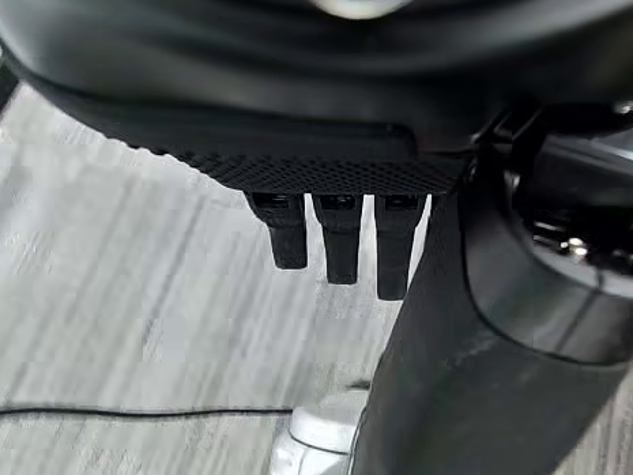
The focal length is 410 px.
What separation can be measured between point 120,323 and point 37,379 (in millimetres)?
124

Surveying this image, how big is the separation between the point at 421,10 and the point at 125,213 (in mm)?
710

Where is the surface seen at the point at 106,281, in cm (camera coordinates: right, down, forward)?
(-30.2, 6.6, 65.8)

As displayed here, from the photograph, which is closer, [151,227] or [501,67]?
[501,67]

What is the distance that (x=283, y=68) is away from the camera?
0.175 feet

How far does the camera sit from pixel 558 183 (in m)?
0.054

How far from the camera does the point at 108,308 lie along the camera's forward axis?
645mm

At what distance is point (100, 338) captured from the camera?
632mm

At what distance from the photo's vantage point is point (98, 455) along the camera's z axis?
58.3cm

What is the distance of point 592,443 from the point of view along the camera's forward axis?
546mm

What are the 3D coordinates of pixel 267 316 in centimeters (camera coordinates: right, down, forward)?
(-7.2, 11.9, 63.0)

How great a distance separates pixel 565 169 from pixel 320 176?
45 mm

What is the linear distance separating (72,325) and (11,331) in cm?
8.0

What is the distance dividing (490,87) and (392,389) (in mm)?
51

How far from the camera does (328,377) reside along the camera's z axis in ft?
1.959

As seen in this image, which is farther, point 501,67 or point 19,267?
point 19,267

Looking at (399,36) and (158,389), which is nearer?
(399,36)

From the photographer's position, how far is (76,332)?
25.03 inches

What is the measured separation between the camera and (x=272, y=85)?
0.055 m

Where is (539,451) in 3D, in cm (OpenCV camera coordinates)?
(3.5, 3.4, 5.9)

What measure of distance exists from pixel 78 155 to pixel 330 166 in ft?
2.468
